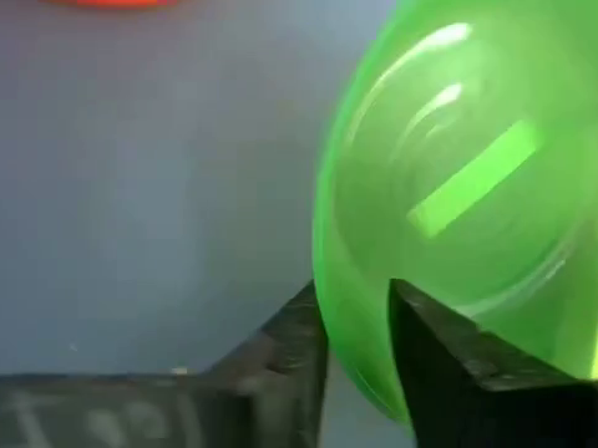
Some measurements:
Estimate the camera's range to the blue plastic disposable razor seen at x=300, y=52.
blue plastic disposable razor not visible

